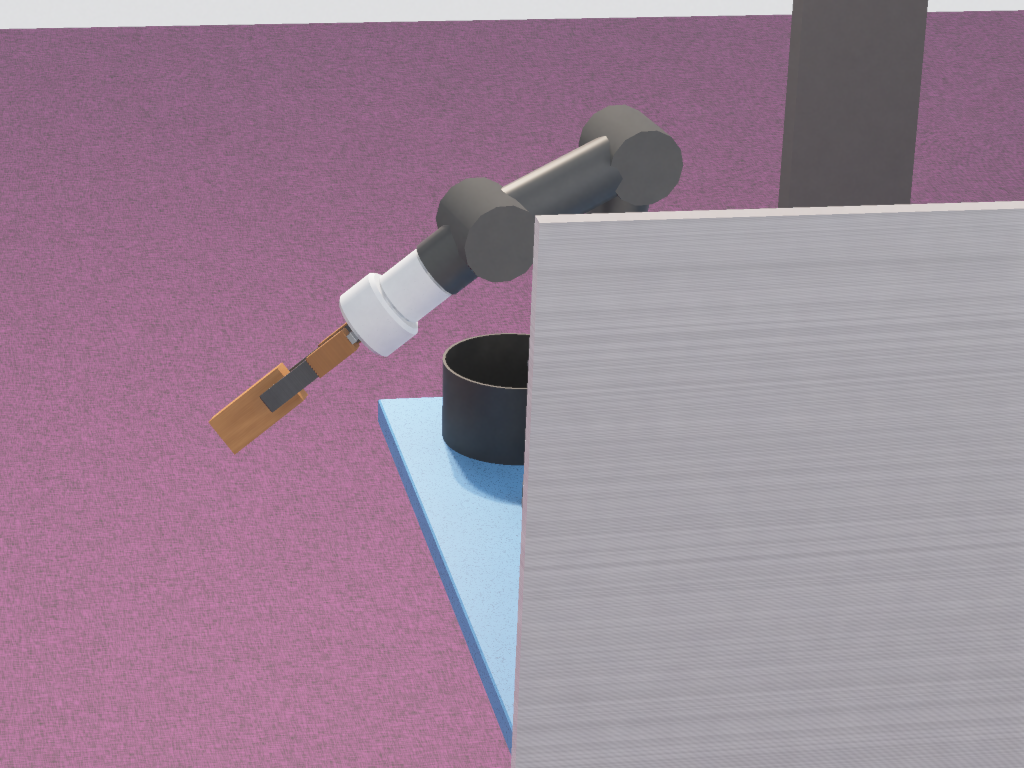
Euclidean the block at (252, 412)–pixel (853, 653): 0.7 m
estimated depth of the block at (252, 412): 3.5 m
pixel (454, 299) z distance from camera: 6.6 m
pixel (853, 653) z distance from camera: 3.2 m
far object pixel (219, 425) vs pixel (653, 283): Pixel (219, 425)
nearer item, pixel (86, 432) vs pixel (553, 192): Pixel (553, 192)
pixel (67, 113) z-depth: 7.6 m
